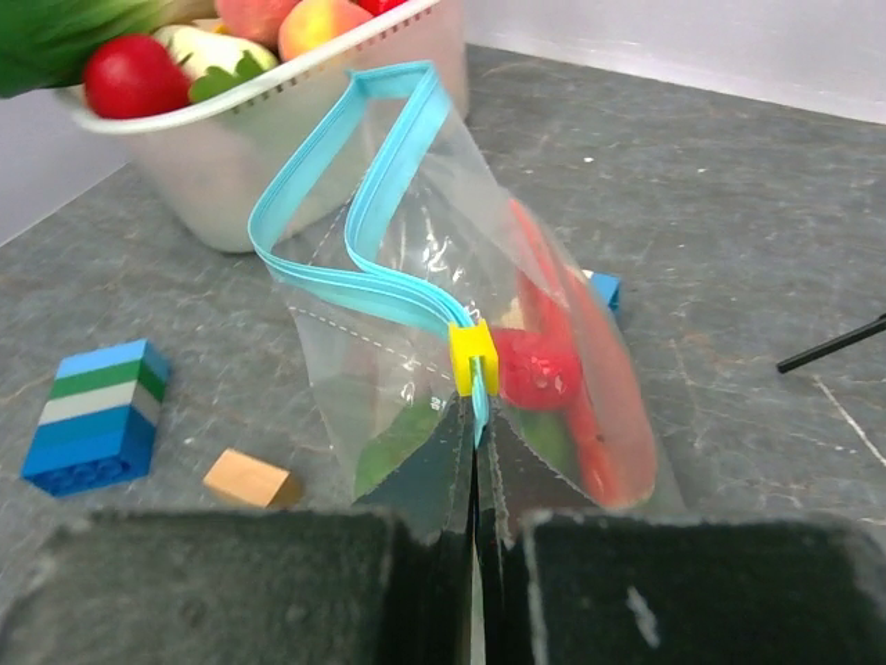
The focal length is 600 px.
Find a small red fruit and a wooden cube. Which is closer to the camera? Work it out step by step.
Small red fruit: at (137, 83), depth ~ 43.3 cm
Wooden cube: at (247, 481), depth ~ 35.2 cm
Compare the depths: 35.2 < 43.3
Closer: wooden cube
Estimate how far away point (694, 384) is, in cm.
37.9
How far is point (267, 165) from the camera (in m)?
0.459
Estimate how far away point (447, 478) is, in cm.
9.1
